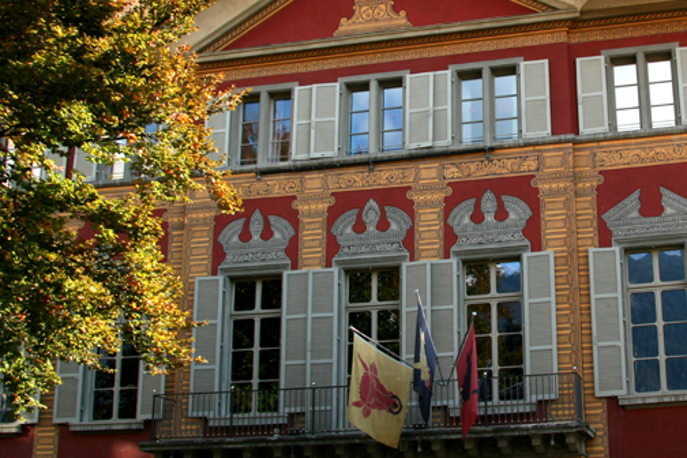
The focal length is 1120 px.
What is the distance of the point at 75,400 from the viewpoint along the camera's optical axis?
1974 centimetres

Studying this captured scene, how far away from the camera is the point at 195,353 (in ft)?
63.0

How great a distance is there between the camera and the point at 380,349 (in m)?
18.1

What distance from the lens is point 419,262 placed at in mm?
18611

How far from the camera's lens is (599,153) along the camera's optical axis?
60.3ft

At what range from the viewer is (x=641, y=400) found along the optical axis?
55.3 feet

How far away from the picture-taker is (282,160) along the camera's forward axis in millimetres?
20333

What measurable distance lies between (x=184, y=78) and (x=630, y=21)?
8.08 m

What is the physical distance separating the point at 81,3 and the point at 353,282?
7.67m

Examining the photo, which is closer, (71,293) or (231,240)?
(71,293)

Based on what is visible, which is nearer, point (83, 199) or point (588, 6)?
point (83, 199)

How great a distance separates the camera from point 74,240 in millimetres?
15339

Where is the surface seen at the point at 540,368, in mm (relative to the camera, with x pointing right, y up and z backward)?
(3088, -2192, -17409)

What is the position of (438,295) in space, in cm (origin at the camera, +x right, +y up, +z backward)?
(157, -109, -1842)

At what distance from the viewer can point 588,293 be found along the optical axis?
1774cm

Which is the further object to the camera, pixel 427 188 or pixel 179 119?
pixel 427 188

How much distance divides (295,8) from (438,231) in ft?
17.5

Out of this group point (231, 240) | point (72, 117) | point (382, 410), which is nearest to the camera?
point (72, 117)

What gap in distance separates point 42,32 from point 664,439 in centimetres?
1057

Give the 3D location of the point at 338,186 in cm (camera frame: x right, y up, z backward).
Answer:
(-8, 75, -1958)

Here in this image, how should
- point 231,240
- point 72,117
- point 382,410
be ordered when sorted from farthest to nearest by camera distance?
1. point 231,240
2. point 382,410
3. point 72,117

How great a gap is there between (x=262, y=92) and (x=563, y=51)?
219 inches

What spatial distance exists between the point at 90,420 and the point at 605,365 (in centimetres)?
892
